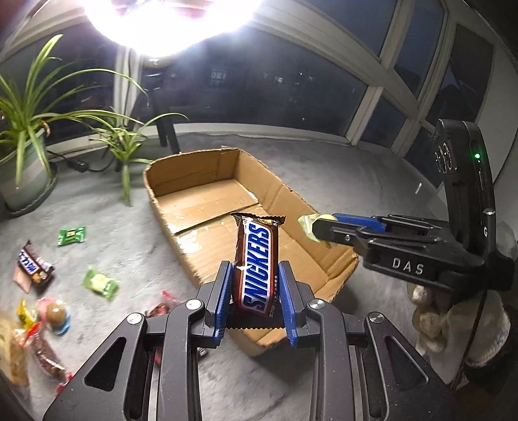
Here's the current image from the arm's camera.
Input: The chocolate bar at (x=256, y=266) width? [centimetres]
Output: My estimate is 2.5 centimetres.
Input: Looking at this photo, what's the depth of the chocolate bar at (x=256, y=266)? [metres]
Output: Roughly 0.112 metres from the viewpoint.
